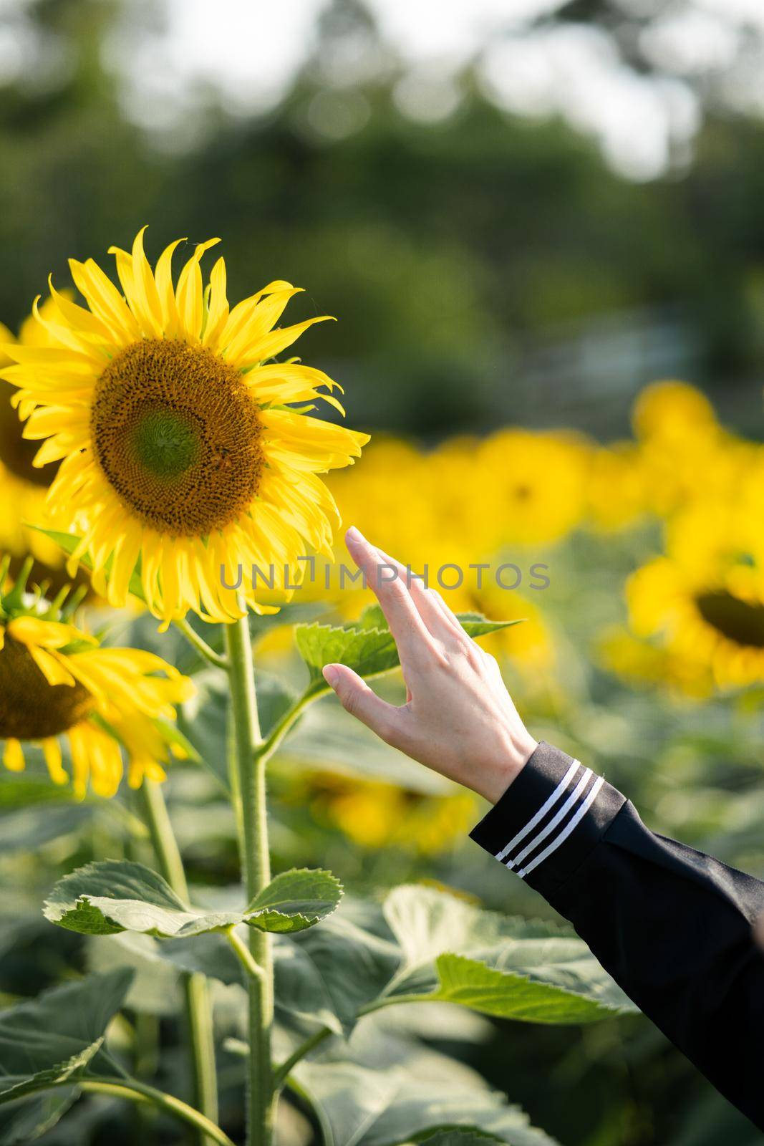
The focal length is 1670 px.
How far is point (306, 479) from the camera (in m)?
1.00
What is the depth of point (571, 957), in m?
1.10
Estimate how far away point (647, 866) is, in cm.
92.0
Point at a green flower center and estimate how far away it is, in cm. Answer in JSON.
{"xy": [177, 437], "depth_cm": 99.5}
